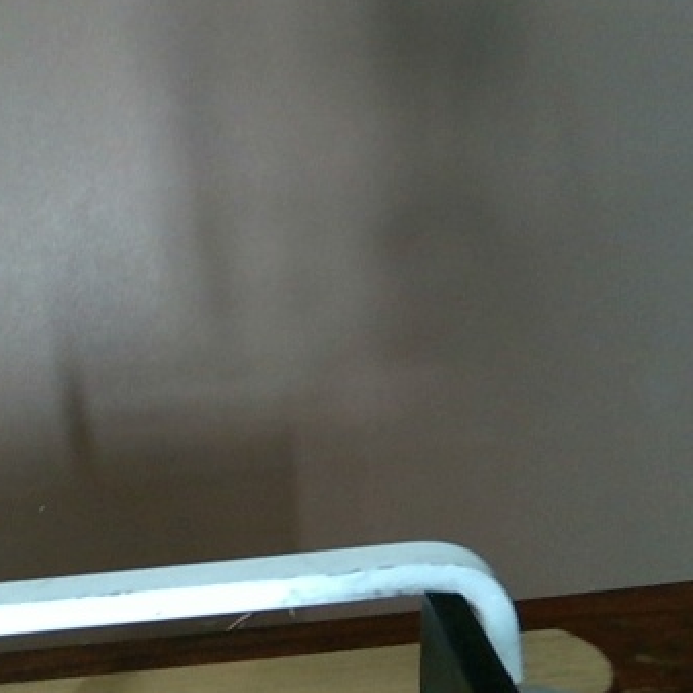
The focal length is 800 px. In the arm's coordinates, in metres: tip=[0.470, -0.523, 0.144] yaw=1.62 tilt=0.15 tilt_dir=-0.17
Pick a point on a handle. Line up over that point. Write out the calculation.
Handle: at (173, 593)
Where the gripper would land: (190, 610)
Gap right in the picture ~ -0.003 m
Gap up in the picture ~ 0.005 m
Picture right, in the arm's axes = (cos(yaw), sin(yaw)) = (cos(1.62), sin(1.62)) = (-0.049, 0.999)
Picture up, in the arm's axes = (-sin(yaw), cos(yaw)) = (-0.999, -0.049)
Move = gap right * picture right + gap up * picture up = -0.003 * (-0.049, 0.999) + 0.005 * (-0.999, -0.049) = (-0.005, -0.003) m
Goal = tip + move = (0.470, -0.523) + (-0.005, -0.003) = (0.465, -0.526) m
Distance to move = sqrt((-0.005)**2 + (-0.003)**2) = 0.006 m
Lined up before the move (within 0.02 m)? 0.006 < 0.02, so yes
